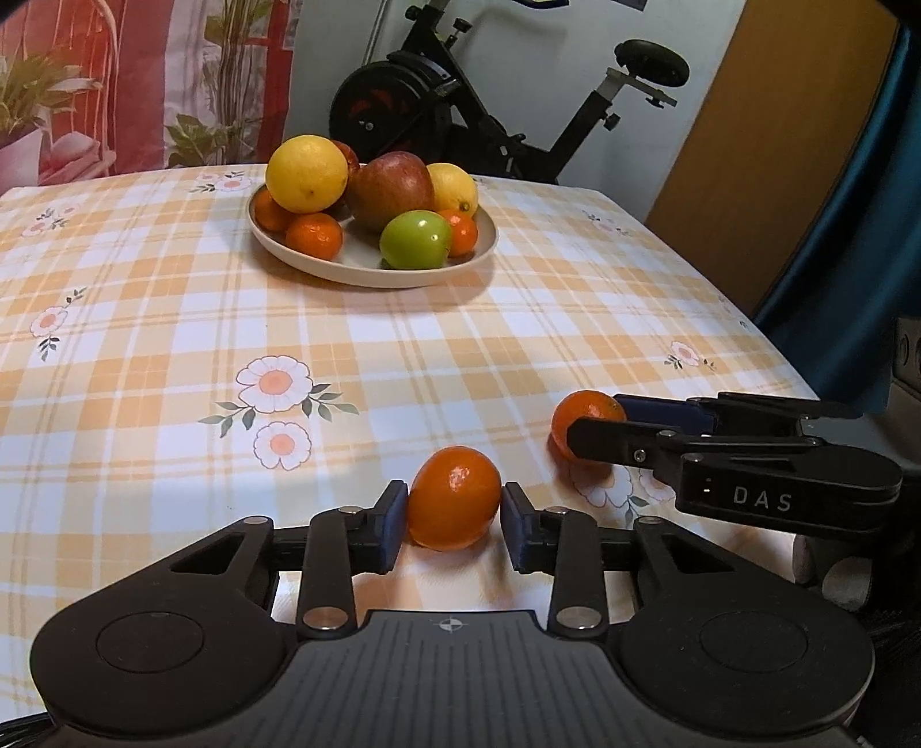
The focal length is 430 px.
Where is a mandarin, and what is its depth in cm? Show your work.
Location: (455, 492)
Opposite edges: (437, 549), (471, 448)
Size in the image = √((471 - 437)² + (549 - 448)²) = 107 px
Actual size ≈ 3.9 cm
Distance = focal length · actual size / size in the image = 430 · 3.9 / 107 = 15.7 cm
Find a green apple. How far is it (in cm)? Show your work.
Location: (417, 237)
Opposite edges: (380, 239), (451, 239)
Size in the image = 451 - 380 = 71 px
Actual size ≈ 4.7 cm
Distance = focal length · actual size / size in the image = 430 · 4.7 / 71 = 28.5 cm
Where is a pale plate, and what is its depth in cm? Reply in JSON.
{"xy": [346, 268], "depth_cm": 24.7}
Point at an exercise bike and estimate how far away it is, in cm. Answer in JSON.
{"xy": [398, 102], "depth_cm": 112.9}
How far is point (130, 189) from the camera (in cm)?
31.3
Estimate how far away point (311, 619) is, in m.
0.060
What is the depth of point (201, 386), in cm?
19.2
